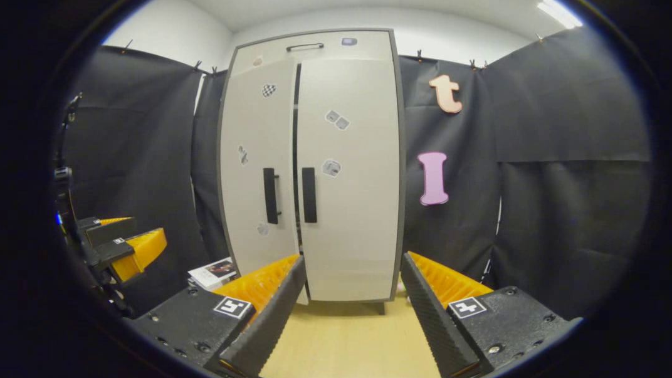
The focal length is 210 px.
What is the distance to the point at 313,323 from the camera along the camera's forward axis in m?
0.540

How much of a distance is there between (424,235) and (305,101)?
3.224ft

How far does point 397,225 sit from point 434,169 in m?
0.641

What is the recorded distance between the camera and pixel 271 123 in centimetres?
44.0

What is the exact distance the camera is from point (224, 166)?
495 millimetres

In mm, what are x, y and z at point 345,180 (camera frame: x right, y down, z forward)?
(21, -22, 476)

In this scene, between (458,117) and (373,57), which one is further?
(458,117)

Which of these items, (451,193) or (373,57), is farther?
(451,193)

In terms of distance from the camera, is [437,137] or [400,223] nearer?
[400,223]

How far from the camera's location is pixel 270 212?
0.466m

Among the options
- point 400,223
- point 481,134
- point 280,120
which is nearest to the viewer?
point 280,120

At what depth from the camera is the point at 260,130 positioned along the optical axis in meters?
0.449

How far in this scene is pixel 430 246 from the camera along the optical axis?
1.036 meters

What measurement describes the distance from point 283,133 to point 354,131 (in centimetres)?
16.6

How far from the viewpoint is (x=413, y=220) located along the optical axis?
3.388 feet

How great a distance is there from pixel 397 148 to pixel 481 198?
863mm

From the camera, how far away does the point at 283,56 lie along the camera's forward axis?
459 millimetres

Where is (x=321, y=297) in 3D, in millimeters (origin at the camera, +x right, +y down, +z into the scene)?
(-52, 388, 549)

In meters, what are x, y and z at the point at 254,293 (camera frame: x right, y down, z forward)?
(-0.047, 0.067, 0.093)

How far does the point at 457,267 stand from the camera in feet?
3.389

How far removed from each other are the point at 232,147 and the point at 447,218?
109.2cm

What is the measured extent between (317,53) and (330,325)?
3.170 ft

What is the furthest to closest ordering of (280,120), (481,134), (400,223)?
(481,134)
(400,223)
(280,120)
